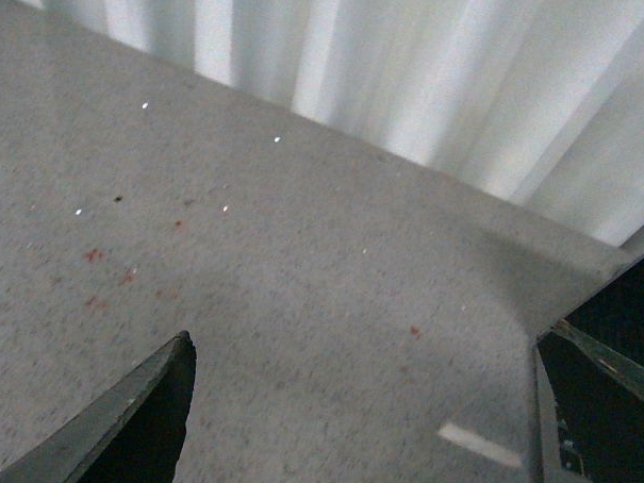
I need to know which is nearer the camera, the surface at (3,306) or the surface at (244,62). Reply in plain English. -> The closer one is the surface at (3,306).
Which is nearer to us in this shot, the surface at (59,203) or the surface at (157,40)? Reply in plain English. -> Should be the surface at (59,203).
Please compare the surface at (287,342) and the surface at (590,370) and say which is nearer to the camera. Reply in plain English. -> The surface at (590,370) is the nearer one.
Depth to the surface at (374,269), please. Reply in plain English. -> Close to 16.5 inches.
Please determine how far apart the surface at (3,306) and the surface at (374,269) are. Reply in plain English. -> Straight line: 11.9 inches.
